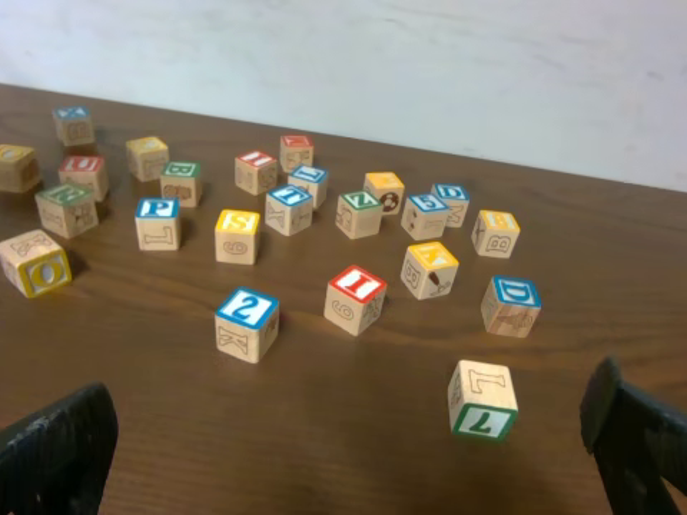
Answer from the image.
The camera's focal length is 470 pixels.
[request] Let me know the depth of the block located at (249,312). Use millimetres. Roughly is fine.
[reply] 279 mm.
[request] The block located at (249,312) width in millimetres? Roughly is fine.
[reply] 39 mm.
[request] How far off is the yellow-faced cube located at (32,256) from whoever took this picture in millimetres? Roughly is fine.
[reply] 294 mm.
